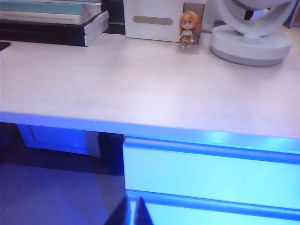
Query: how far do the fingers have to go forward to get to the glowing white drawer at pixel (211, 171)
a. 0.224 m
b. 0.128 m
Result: a.
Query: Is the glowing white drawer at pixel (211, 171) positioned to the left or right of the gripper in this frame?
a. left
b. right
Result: b.
